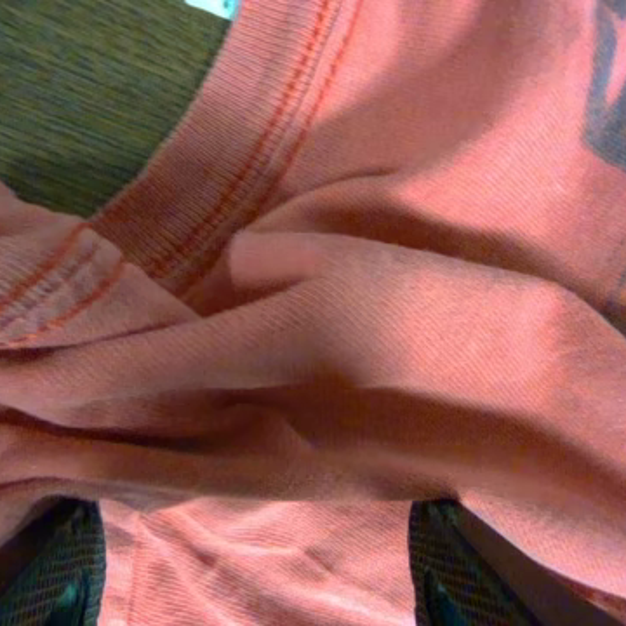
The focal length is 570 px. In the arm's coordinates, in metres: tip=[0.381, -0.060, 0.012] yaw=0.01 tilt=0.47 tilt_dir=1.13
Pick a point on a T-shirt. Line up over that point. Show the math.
T-shirt: at (439, 280)
Where the gripper would land: (248, 500)
Error right in the image ≈ 0.036 m
Error up in the image ≈ 0.040 m
Image right, in the arm's axes = (cos(yaw), sin(yaw)) = (cos(0.01), sin(0.01)) = (1.000, 0.010)
Image up, in the arm's axes = (-sin(yaw), cos(yaw)) = (-0.010, 1.000)
Move = error right × image right + error up × image up = 0.036 × (1.000, 0.010) + 0.040 × (-0.010, 1.000) = (0.036, 0.040) m
Target = tip + move = (0.381, -0.060) + (0.036, 0.040) = (0.417, -0.020) m
Distance to move = √(0.036² + 0.040²) = 0.054 m
Lined up to begin with (within 0.02 m)? 0.054 ≥ 0.02, so no
